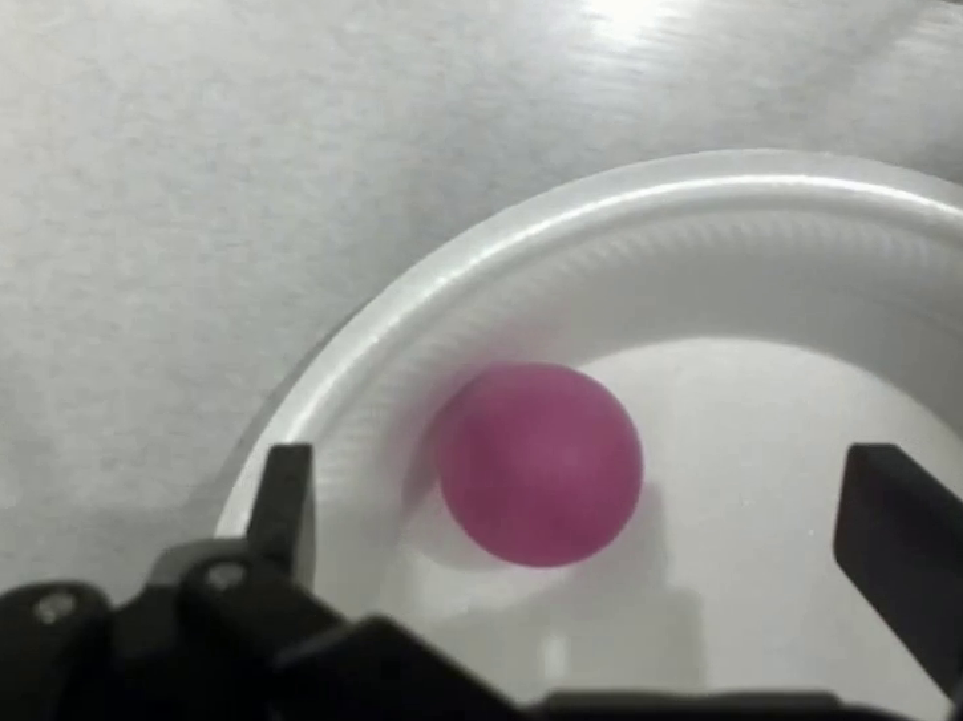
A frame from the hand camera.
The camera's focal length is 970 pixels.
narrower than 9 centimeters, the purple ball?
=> yes
